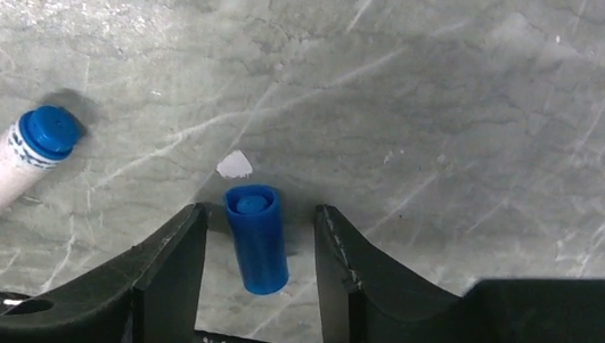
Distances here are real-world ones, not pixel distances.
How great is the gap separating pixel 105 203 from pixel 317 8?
8.6cm

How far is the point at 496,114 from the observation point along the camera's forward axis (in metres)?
0.14

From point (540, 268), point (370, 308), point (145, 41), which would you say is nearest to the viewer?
point (370, 308)

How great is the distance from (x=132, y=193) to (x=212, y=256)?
0.03 metres

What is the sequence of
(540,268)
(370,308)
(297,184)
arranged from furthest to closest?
(540,268) > (297,184) > (370,308)

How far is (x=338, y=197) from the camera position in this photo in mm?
150

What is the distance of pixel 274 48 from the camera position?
12.4 cm

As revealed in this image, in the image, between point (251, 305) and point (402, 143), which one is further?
point (251, 305)

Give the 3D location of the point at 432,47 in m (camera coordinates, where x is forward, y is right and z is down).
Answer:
(0.125, 0.033, -0.031)

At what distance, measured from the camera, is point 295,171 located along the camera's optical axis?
5.67 inches

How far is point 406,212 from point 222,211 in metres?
0.06

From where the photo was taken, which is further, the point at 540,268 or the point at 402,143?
the point at 540,268

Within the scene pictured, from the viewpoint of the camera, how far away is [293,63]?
0.13 m

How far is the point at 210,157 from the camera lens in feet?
0.46

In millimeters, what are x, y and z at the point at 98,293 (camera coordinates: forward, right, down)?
(80, -33, 20)

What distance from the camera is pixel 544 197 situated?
0.15 m

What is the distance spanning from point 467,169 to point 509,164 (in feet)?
0.04

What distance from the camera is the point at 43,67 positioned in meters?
0.12

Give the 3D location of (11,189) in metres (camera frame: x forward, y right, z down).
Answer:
(0.128, -0.078, 0.005)

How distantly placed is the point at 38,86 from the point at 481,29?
11.5cm

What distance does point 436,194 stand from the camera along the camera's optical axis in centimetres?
15.0

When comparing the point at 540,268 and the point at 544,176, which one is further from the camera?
the point at 540,268

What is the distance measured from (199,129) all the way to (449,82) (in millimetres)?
68
